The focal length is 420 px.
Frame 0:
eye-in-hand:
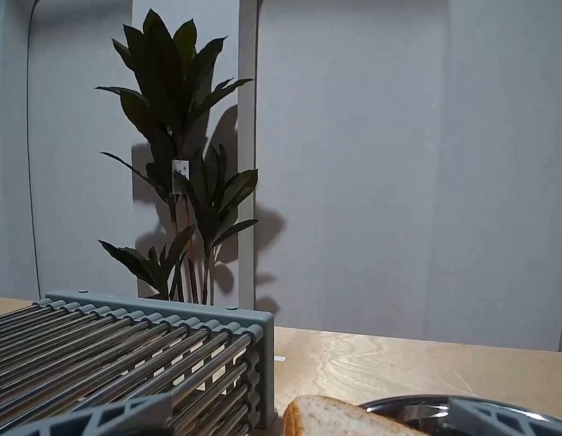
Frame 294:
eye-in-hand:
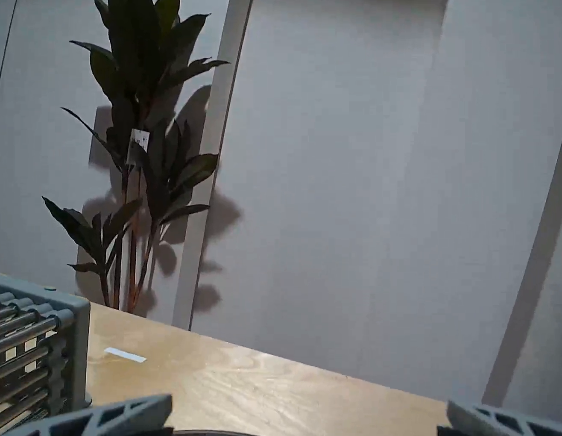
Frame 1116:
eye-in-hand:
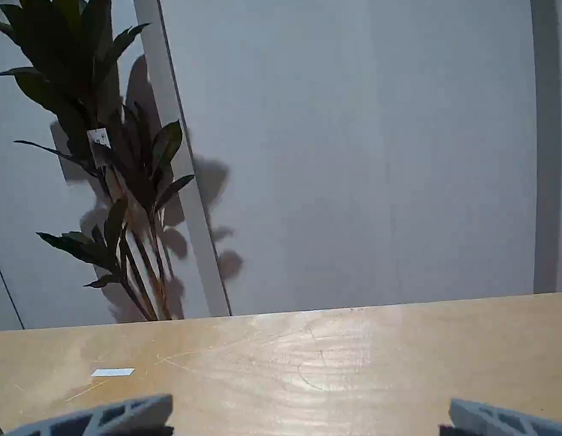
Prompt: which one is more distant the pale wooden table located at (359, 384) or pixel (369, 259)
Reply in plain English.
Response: Of the two, the pale wooden table located at (359, 384) and pixel (369, 259), the farther is pixel (369, 259).

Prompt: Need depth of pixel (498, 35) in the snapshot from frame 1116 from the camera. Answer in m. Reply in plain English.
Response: From the lens, pixel (498, 35) in the snapshot from frame 1116 is about 1.27 metres away.

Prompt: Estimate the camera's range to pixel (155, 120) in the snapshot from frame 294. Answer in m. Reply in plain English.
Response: The camera is separated from pixel (155, 120) in the snapshot from frame 294 by 1.68 metres.

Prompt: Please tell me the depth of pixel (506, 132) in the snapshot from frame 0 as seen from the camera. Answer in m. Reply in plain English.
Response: Looking through the camera, pixel (506, 132) in the snapshot from frame 0 is about 1.44 metres away.

